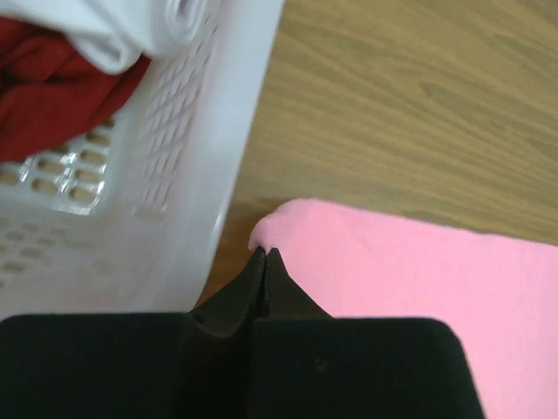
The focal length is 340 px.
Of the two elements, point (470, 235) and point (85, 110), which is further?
point (470, 235)

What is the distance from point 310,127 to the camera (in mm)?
214

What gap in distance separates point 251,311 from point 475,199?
0.780 ft

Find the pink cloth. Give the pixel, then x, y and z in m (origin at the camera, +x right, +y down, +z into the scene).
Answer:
(418, 271), at (0.096, 0.040, 0.237)

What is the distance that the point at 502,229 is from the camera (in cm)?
26.8

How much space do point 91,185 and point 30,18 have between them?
0.072m

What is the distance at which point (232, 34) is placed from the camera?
91 mm

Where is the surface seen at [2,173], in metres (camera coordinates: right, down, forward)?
(-0.128, -0.018, 0.154)

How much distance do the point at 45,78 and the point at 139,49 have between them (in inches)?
1.72

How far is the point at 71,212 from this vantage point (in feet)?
0.534

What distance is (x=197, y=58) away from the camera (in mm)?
108

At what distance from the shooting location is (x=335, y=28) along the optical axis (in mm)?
222

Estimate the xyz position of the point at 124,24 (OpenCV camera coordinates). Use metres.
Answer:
(-0.061, -0.073, 0.130)

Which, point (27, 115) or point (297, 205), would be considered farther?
point (297, 205)

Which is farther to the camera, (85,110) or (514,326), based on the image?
(514,326)

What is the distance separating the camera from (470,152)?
259 mm

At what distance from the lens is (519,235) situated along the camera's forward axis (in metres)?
0.274

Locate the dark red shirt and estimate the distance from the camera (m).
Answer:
(52, 87), 0.147 m

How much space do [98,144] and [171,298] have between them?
0.394 ft
